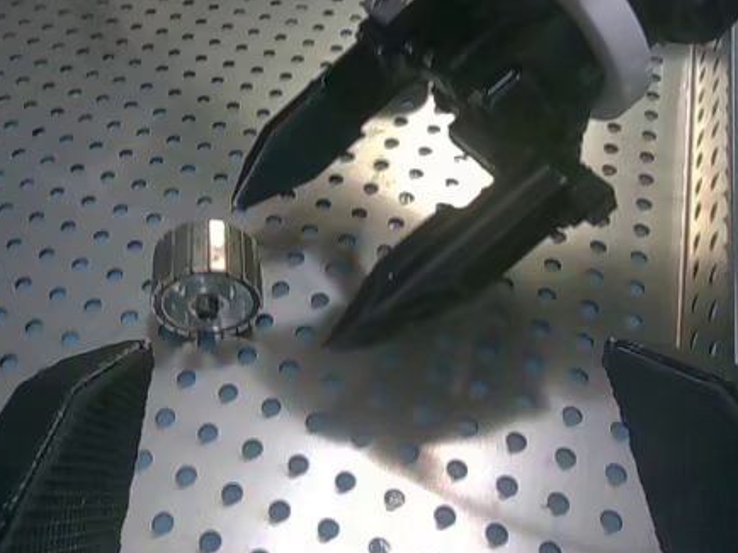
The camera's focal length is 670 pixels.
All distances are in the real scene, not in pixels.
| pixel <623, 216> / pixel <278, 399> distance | 15.2 cm |
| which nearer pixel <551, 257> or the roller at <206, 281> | the roller at <206, 281> |
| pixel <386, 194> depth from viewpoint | 26.2 cm |
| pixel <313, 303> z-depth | 22.9 cm |
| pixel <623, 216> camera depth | 26.7 cm |
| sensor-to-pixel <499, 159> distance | 18.4 cm |
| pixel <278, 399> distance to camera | 20.5 cm |
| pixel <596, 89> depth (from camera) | 18.2 cm |
